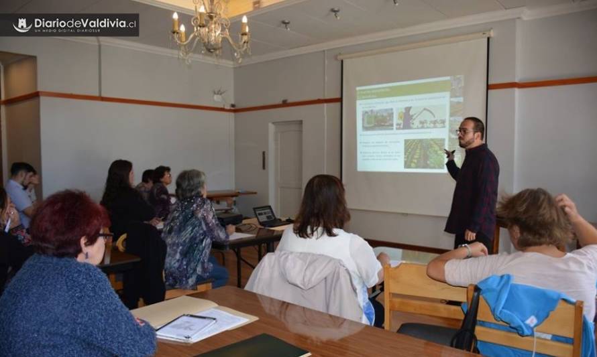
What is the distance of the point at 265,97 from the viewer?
27.1 ft

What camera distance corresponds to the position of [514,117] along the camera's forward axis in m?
5.53

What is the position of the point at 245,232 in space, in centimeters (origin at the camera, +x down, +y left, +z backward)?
(47, 47, -385)

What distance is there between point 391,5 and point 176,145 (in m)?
4.51

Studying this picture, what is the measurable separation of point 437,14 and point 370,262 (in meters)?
4.66

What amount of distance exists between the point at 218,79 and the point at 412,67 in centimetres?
397

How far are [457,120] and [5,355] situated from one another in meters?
5.73

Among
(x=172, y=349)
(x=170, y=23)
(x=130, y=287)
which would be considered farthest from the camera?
(x=170, y=23)

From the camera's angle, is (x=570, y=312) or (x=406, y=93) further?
(x=406, y=93)

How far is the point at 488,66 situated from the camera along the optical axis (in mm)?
5672

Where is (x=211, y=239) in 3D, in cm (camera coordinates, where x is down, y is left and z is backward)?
(45, 65, -326)

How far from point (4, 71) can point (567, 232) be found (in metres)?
8.69

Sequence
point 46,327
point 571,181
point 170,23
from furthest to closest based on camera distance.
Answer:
1. point 170,23
2. point 571,181
3. point 46,327

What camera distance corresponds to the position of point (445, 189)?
19.9 ft

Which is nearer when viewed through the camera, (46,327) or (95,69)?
(46,327)

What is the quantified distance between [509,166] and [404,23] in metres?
2.40

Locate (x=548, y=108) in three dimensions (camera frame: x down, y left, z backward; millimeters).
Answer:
(-859, -3076, -5383)

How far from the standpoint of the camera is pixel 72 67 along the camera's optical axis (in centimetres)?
666

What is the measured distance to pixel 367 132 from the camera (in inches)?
267

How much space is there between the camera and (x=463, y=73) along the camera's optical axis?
5820 mm

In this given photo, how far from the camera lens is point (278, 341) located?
53.3 inches

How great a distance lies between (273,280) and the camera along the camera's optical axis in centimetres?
203
